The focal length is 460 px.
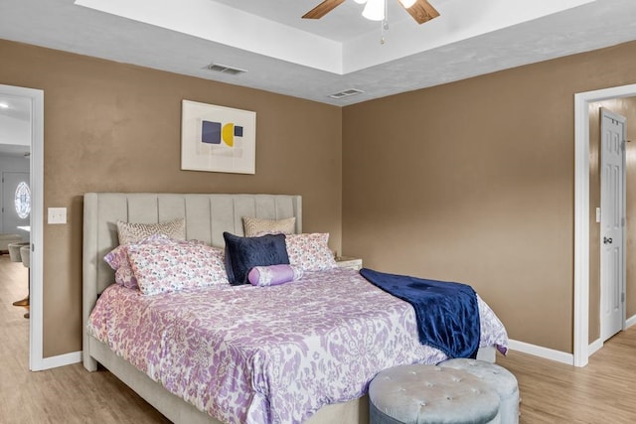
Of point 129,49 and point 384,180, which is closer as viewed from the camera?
point 129,49

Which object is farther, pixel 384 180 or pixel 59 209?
pixel 384 180

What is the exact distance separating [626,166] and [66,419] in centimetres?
530

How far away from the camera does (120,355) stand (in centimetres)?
290

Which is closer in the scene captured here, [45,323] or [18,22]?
[18,22]

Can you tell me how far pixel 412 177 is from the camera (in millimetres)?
4781

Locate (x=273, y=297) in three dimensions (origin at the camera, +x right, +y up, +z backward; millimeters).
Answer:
(-284, -549, -2924)

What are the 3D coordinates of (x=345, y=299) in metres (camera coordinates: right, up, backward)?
(0.17, -0.55, -2.85)

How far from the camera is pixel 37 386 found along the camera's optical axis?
124 inches

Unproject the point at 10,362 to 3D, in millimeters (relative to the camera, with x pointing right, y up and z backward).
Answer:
(-2403, -1180, -3557)

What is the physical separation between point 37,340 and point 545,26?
4271mm

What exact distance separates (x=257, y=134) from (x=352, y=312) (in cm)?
273

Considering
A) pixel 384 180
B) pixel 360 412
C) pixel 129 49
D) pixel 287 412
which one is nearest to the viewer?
pixel 287 412

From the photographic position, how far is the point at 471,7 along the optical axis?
3193 mm

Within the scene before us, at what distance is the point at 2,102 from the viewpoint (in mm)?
6926

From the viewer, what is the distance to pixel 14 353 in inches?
149

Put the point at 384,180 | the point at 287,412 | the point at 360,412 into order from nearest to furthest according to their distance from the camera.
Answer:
the point at 287,412
the point at 360,412
the point at 384,180

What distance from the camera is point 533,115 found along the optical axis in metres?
3.85

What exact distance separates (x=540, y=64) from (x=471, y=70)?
54cm

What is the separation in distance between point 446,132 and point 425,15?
6.98 feet

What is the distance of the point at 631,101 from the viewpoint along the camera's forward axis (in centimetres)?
465

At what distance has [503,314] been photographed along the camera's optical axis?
4.06 m

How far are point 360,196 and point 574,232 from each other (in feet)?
7.71
